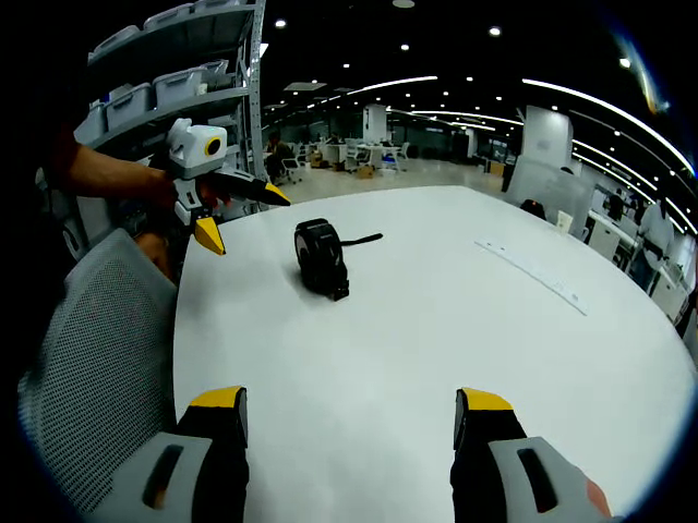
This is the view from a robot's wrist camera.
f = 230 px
The direct distance between the tape measure located at <322, 256> and the surface at <428, 146> works out to 5.954m.
Relative to the camera, the tape measure located at <322, 256> is deeper than the surface at <526, 421> by 0.139m.
The distance between the lens and the surface at <182, 375> is 0.191m.
The surface at <404, 138> is more remote from the camera than the surface at <431, 351> by 4.673m.
The estimated depth of the surface at <428, 146> from the camera is 4.893m.
The real-world distance between the surface at <207, 230> and the surface at <404, 138> is approximately 5.950m.
